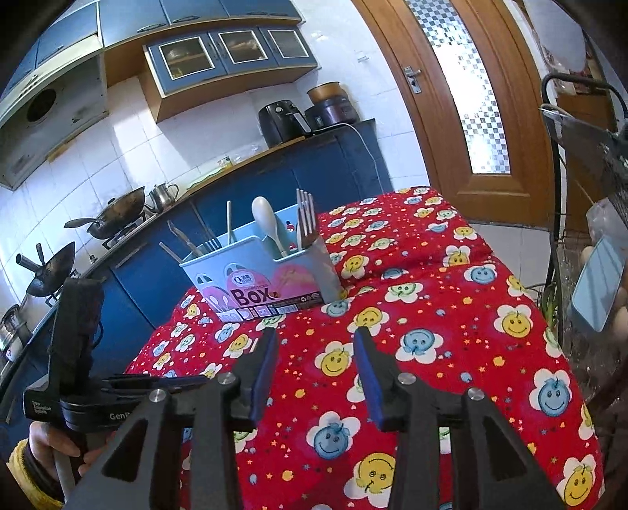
Figure out the depth difference between the spot at pixel (266, 91) and the closer white spoon @ (264, 220)
~1043 mm

What's the distance to the fork @ (305, 214) from the camera position?
~221 mm

What's the distance to the spot at pixel (438, 180) from the camera position?
~1298 mm

how much further is the spot at pixel (161, 180) than the spot at pixel (219, 301) from the cam
~738 mm

How far into the scene is the spot at pixel (166, 250), counting from the camera?
~282 mm

Out of the spot at pixel (303, 390) and the spot at pixel (238, 279), which one is the farther away?
The spot at pixel (238, 279)

